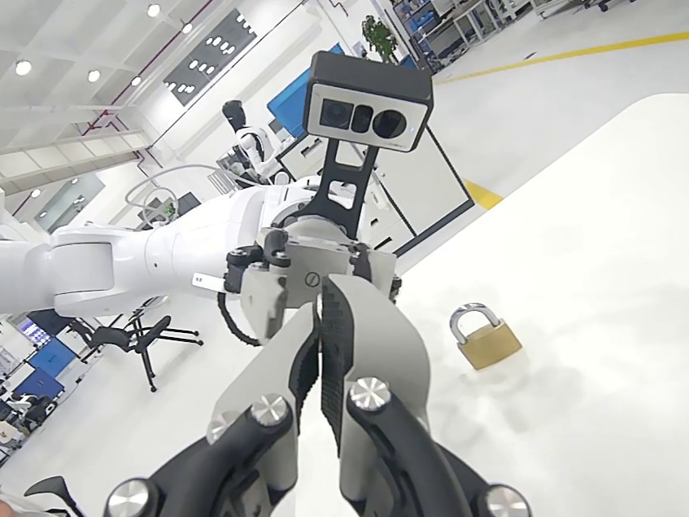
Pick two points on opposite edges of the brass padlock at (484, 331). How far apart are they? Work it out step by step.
Real span: about 4.2 cm
Edge pixels: (459, 349), (502, 320)
Span in the image = sqrt((502 - 459)^2 + (349 - 320)^2) = 52 px
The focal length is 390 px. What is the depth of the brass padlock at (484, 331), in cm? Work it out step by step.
Depth = focal length * real span / span in the image = 390 * 4.2 / 52 = 31.5 cm
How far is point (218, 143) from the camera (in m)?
5.872
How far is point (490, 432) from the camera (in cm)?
28.7
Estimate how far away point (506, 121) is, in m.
2.724
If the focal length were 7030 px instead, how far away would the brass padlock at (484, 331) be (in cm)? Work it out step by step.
Depth = focal length * real span / span in the image = 7030 * 4.2 / 52 = 567.8 cm
